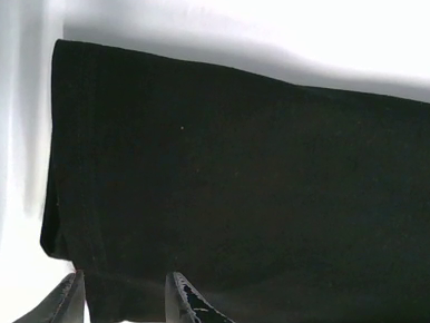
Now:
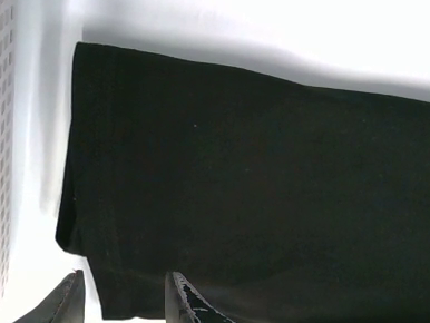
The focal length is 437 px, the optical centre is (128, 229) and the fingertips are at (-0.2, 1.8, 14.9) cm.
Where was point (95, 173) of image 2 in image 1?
[79, 177]
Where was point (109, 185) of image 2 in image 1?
[95, 189]
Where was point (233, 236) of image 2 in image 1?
[224, 240]
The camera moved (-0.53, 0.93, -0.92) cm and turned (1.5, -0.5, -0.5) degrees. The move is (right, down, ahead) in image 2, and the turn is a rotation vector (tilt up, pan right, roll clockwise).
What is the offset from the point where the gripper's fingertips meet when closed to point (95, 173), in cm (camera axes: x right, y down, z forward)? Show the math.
Match in image 1: (79, 177)
Lens distortion: small
Without the rotation = (79, 177) rotated by (-1.5, 0.5, 0.5) degrees = (83, 188)
Disparity in y = 188 - 173 = 15 px
Pixels from centre = 188 - 229 = -41 px
Depth = (focal length * move down - pixels from centre * move ahead) / disparity = (437 * 0.93 - (-41) * (-0.92)) / 15 = (406.41 - 37.72) / 15 = 368.69 / 15 = 24.6 cm
Right of the camera = (x - centre x) * depth / focal length = (95 - 128) * 24.6 / 437 = -1.9 cm
Down from the camera = (y - centre y) * depth / focal length = (173 - 229) * 24.6 / 437 = -3.2 cm
From the fingertips = (right, down, depth) - fingertips = (-1.9, -3.2, 24.6) - (-0.2, 1.8, 14.9) = (-1.7, -5.0, 9.7) cm
Would closing now pinch that exact spot? no
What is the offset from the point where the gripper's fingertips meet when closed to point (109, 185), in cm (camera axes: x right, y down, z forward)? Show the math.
Match in image 1: (95, 189)
Lens distortion: small
Without the rotation = (95, 189) rotated by (-1.5, 0.5, 0.5) degrees = (99, 200)
Disparity in y = 200 - 185 = 15 px
Pixels from centre = 200 - 229 = -29 px
Depth = (focal length * move down - pixels from centre * move ahead) / disparity = (437 * 0.93 - (-29) * (-0.92)) / 15 = (406.41 - 26.68) / 15 = 379.73 / 15 = 25.3 cm
Right of the camera = (x - centre x) * depth / focal length = (109 - 128) * 25.3 / 437 = -1.1 cm
Down from the camera = (y - centre y) * depth / focal length = (185 - 229) * 25.3 / 437 = -2.5 cm
From the fingertips = (right, down, depth) - fingertips = (-1.1, -2.5, 25.3) - (-0.2, 1.8, 14.9) = (-0.9, -4.3, 10.4) cm
Would closing now pinch that exact spot? no
